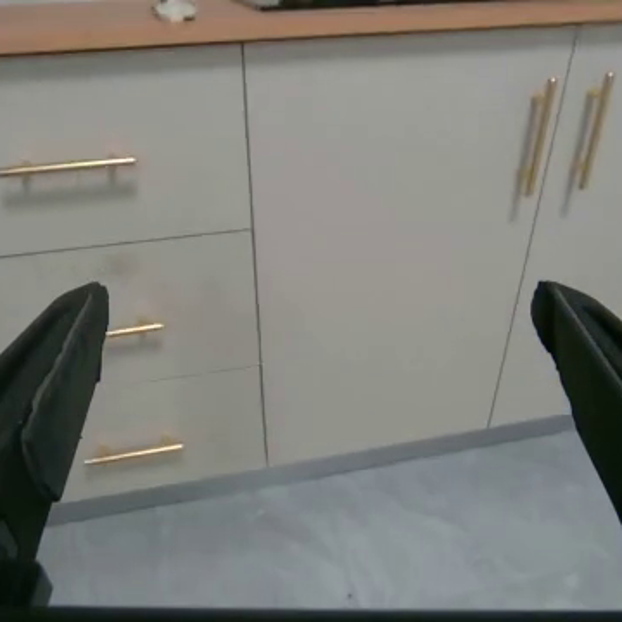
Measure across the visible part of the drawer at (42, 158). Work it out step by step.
Physical size ~ 22.8 cm
Opposite edges: (37, 57), (48, 250)
Size in pixels = sqrt((48 - 37)**2 + (250 - 57)**2) = 193 px
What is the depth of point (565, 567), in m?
0.935
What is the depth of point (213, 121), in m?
0.683
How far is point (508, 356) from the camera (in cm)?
105.2
